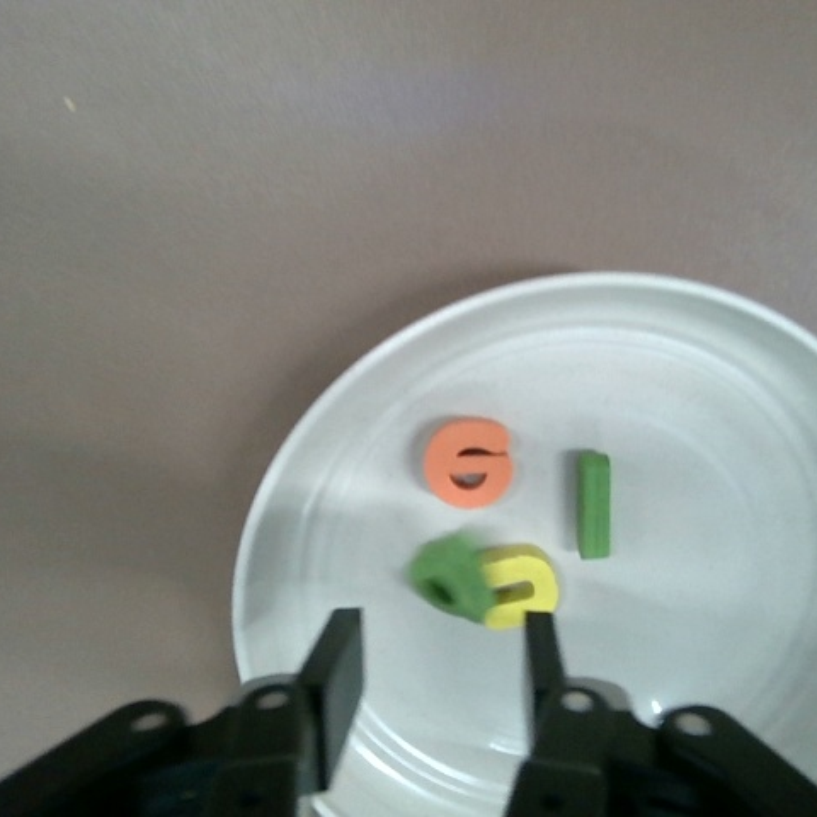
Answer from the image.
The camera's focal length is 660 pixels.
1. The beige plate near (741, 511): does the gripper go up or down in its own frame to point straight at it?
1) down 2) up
2) up
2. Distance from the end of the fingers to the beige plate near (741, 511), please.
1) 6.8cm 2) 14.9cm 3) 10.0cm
3) 10.0cm
